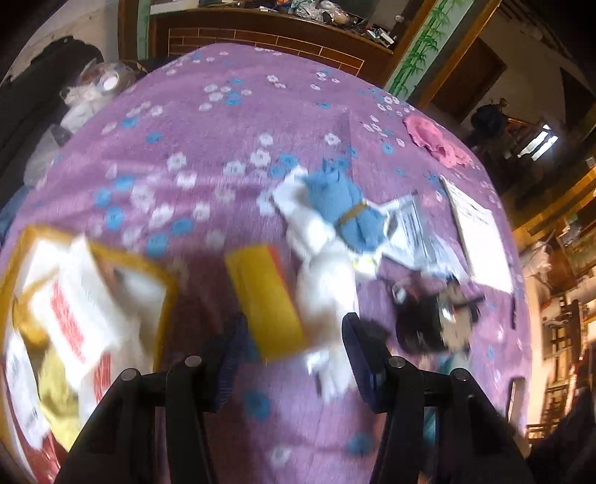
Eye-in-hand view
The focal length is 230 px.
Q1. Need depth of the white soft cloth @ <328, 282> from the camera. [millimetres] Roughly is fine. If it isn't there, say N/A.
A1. Roughly 143 mm

